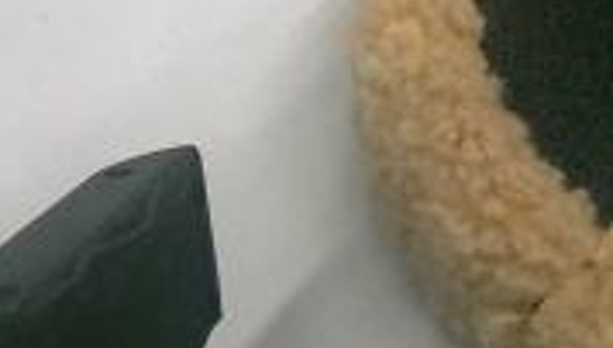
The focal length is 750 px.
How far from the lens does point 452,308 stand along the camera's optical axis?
0.101 meters

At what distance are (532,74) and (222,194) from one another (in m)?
0.055

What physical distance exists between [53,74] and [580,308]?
10.0cm

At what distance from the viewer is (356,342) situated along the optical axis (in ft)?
0.375

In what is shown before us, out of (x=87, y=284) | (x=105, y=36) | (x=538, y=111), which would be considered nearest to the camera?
(x=87, y=284)

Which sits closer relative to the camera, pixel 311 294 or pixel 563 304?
pixel 563 304

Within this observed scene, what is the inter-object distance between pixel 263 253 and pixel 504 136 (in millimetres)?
46

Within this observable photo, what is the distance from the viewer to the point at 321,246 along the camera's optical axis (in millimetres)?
123

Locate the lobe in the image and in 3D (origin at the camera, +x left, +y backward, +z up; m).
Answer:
(545, 325), at (-0.030, -0.089, -0.019)

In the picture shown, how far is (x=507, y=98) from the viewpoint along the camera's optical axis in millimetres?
99

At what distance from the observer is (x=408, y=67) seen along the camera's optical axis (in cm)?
10.5

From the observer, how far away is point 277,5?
15.0 centimetres

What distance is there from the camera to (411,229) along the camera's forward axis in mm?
102

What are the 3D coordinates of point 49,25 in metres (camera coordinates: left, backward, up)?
(0.044, -0.149, 0.026)

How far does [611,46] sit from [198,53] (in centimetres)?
7.5

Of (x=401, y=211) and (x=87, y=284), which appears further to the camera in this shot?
(x=401, y=211)

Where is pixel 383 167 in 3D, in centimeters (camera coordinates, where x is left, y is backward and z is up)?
(-1.1, -10.4, 0.1)

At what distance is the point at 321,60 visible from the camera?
14.3 cm
